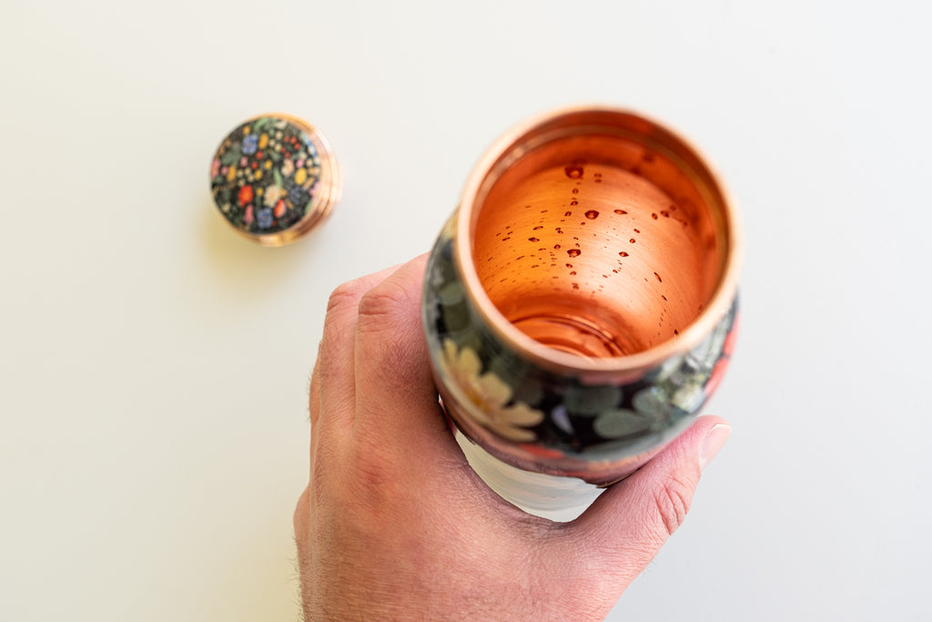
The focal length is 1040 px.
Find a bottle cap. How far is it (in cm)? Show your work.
Position in the image: (275, 179)
Opposite edges: (244, 235), (306, 121)
Size in pixels = √((306 - 244)² + (235 - 121)²) = 130 px
Actual size ≈ 4.7 cm
Depth = focal length × actual size / size in pixels = 1040 × 4.7 / 130 = 37.6 cm
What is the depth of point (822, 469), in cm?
36.1
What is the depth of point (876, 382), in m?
0.36
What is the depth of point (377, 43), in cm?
38.8
